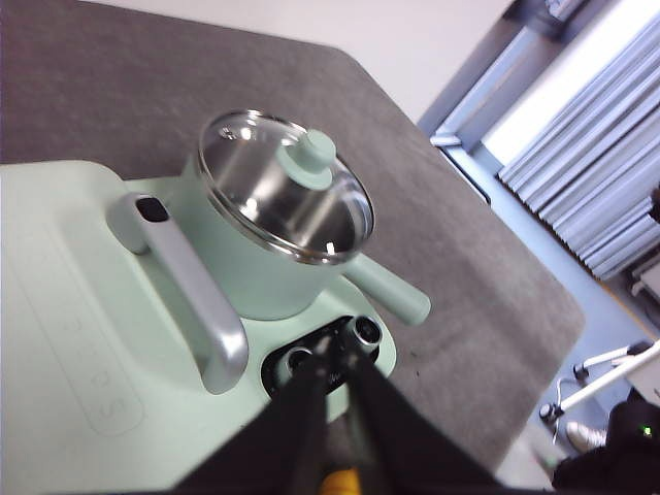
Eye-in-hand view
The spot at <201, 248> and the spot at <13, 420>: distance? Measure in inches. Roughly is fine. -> 6
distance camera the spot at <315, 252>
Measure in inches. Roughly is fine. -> 13
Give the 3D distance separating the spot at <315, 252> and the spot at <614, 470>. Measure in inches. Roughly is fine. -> 15
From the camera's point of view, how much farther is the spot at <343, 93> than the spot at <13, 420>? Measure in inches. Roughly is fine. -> 28
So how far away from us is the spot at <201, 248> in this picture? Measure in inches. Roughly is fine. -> 13
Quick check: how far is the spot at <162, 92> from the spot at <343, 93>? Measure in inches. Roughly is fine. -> 16
